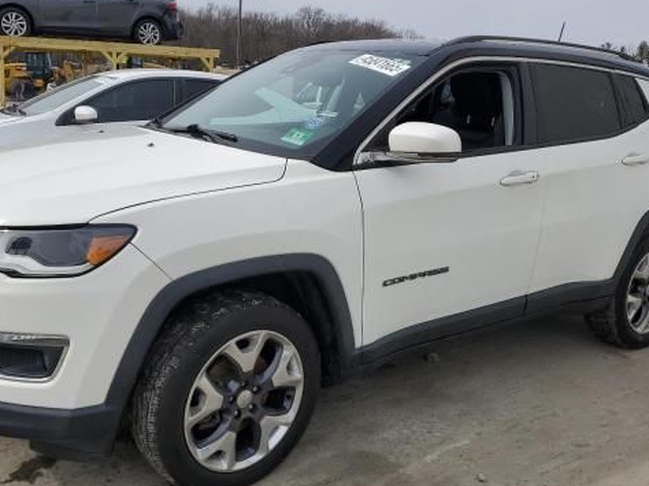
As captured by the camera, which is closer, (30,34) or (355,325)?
(355,325)

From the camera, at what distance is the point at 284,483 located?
8.89 feet

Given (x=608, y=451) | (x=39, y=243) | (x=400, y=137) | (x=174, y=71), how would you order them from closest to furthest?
(x=39, y=243), (x=400, y=137), (x=608, y=451), (x=174, y=71)

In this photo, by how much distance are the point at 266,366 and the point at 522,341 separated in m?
2.32

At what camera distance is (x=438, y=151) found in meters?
2.59

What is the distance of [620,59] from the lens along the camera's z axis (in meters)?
4.09

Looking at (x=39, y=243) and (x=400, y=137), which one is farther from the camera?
(x=400, y=137)

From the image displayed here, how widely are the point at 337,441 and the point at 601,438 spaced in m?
1.25

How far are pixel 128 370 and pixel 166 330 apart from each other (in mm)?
203

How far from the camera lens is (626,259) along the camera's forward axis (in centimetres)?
393

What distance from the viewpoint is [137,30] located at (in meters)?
13.3

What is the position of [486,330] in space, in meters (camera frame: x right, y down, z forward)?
(0.79, 0.43, 3.36)

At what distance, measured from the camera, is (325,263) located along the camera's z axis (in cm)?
258

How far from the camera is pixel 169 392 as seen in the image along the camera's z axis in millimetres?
2287

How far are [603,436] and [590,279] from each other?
892mm

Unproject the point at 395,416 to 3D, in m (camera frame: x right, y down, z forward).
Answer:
(0.34, 0.84, 3.32)

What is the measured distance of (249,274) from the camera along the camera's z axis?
2404 millimetres

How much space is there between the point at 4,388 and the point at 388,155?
1.64 meters

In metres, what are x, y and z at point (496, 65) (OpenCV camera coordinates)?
(0.84, -0.88, 3.33)

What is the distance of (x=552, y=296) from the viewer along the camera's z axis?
11.8 ft

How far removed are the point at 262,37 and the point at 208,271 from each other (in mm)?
65209

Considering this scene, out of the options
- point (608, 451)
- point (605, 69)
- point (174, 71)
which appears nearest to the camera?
point (608, 451)

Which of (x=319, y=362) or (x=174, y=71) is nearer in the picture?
(x=319, y=362)
